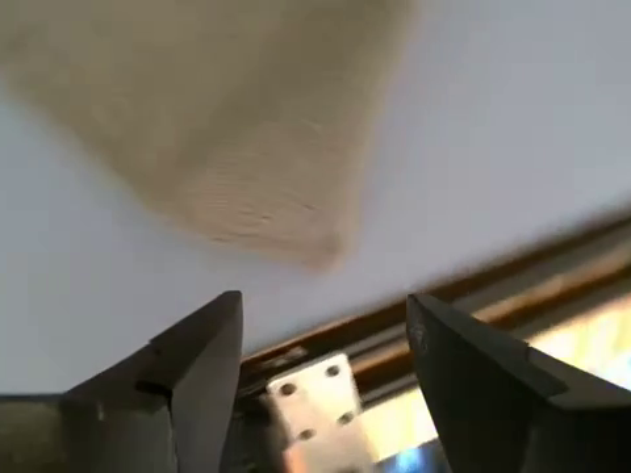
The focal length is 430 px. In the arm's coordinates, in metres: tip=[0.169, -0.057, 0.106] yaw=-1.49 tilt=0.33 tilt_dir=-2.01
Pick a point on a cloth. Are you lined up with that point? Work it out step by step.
Cloth: pixel (217, 92)
Where the gripper would land: (223, 147)
Gap right in the image ≈ -0.001 m
Gap up in the image ≈ 0.028 m
Image right, in the arm's axes = (cos(yaw), sin(yaw)) = (cos(-1.49), sin(-1.49)) = (0.081, -0.997)
Image up, in the arm's axes = (-sin(yaw), cos(yaw)) = (0.997, 0.081)
Move = gap right * image right + gap up * image up = -0.001 * (0.081, -0.997) + 0.028 * (0.997, 0.081) = (0.028, 0.003) m
Target = tip + move = (0.169, -0.057) + (0.028, 0.003) = (0.197, -0.054) m
Distance to move = sqrt(0.028^2 + 0.003^2) = 0.028 m
Lined up (within 0.02 m)? 0.028 >= 0.02, so no
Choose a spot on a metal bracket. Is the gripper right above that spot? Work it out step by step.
Metal bracket: pixel (313, 396)
Where the gripper would land: (223, 147)
Gap right in the image ≈ 0.052 m
Gap up in the image ≈ -0.189 m
Image right, in the arm's axes = (cos(yaw), sin(yaw)) = (cos(-1.49), sin(-1.49)) = (0.081, -0.997)
Image up, in the arm's axes = (-sin(yaw), cos(yaw)) = (0.997, 0.081)
Move = gap right * image right + gap up * image up = 0.052 * (0.081, -0.997) + (-0.189) * (0.997, 0.081) = (-0.184, -0.067) m
Target = tip + move = (0.169, -0.057) + (-0.184, -0.067) = (-0.015, -0.124) m
Distance to move = sqrt((-0.184)^2 + (-0.067)^2) = 0.196 m
Lined up (within 0.02 m)? 0.196 >= 0.02, so no
